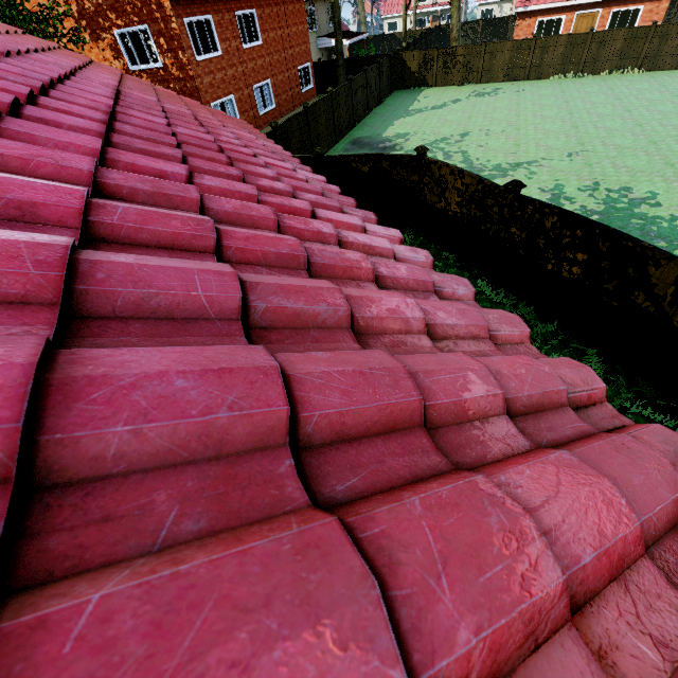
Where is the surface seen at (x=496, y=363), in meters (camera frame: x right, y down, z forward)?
(0.76, 0.12, 1.63)

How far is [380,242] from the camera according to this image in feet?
9.23

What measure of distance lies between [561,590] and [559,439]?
0.83 m

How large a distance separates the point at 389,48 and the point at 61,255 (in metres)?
54.7

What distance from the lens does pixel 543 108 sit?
19281 millimetres

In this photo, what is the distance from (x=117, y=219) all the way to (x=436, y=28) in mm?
54175

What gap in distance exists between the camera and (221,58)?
16547 millimetres

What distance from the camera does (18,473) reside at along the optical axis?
596 millimetres

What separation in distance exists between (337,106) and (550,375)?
69.5 ft

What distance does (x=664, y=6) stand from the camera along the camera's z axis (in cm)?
2455

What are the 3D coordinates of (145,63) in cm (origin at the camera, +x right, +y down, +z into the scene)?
(-973, -1389, 1706)

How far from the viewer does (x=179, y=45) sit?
14531 millimetres

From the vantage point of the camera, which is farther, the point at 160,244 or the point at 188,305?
the point at 160,244

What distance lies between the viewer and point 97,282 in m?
1.03

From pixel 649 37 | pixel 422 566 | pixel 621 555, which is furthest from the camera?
pixel 649 37

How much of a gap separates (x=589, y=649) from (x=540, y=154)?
1817cm

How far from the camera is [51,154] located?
1.67 meters

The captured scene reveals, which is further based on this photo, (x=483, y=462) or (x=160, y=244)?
(x=160, y=244)

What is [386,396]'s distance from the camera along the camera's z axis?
107 centimetres

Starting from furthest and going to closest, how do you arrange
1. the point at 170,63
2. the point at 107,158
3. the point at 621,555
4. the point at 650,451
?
the point at 170,63, the point at 107,158, the point at 650,451, the point at 621,555

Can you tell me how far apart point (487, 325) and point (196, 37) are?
20154mm

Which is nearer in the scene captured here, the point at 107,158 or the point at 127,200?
the point at 127,200

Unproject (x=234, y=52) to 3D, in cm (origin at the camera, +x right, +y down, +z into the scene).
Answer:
(-531, -1458, 1725)
